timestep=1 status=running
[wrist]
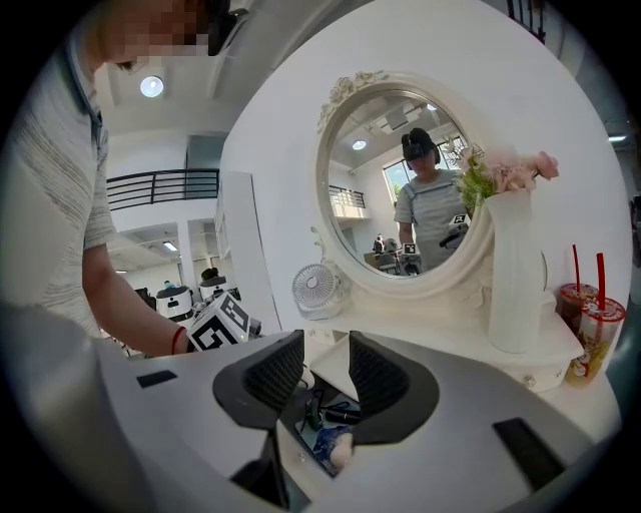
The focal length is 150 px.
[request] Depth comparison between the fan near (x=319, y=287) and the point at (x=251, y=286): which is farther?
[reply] point at (x=251, y=286)
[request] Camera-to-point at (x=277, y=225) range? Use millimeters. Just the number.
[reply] 922
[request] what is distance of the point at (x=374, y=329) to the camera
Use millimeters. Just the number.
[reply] 350
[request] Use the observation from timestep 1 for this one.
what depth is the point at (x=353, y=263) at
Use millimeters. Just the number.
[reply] 479
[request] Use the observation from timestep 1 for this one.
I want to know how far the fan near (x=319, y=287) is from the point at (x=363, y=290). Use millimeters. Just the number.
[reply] 142
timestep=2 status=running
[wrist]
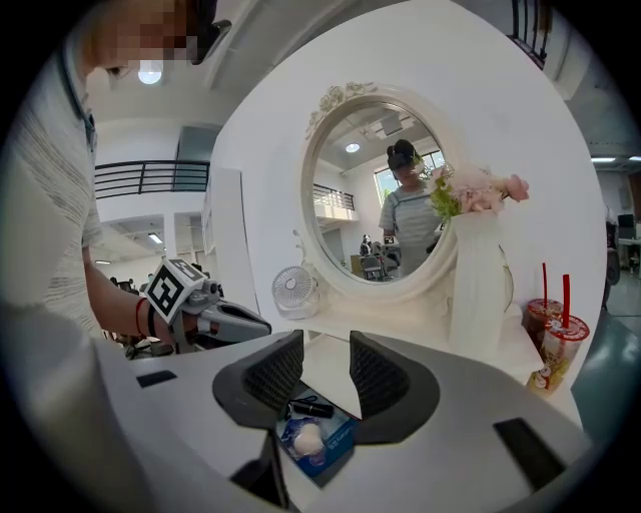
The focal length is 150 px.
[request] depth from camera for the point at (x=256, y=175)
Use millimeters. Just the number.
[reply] 942
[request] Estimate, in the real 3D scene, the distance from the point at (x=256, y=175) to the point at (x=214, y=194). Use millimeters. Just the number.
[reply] 393
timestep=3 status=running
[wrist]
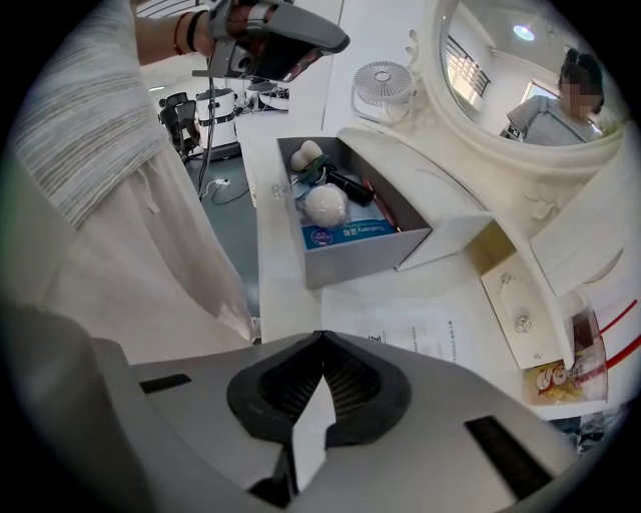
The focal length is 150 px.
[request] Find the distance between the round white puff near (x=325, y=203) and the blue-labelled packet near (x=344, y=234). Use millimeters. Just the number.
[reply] 45
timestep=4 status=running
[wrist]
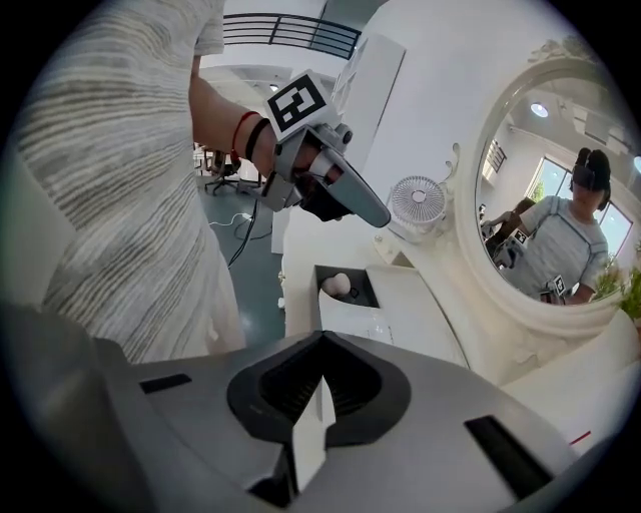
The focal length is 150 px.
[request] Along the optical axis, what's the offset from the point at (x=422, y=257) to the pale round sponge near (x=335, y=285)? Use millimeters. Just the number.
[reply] -91
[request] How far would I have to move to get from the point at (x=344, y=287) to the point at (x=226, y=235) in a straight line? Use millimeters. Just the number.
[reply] 1667
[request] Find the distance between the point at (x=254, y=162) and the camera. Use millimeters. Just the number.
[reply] 164
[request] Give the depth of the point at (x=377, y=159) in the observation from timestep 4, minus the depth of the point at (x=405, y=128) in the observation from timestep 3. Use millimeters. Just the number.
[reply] 517
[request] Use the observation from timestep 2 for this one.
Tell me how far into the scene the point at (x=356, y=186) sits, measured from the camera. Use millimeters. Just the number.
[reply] 451
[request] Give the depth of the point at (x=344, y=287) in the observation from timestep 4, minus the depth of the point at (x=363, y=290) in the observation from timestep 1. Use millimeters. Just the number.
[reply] -194
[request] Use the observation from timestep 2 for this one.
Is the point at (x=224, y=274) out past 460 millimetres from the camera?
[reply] yes
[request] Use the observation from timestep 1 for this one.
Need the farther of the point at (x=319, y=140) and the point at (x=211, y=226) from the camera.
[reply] point at (x=211, y=226)
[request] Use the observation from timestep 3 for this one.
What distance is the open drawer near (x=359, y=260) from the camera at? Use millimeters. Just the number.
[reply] 116
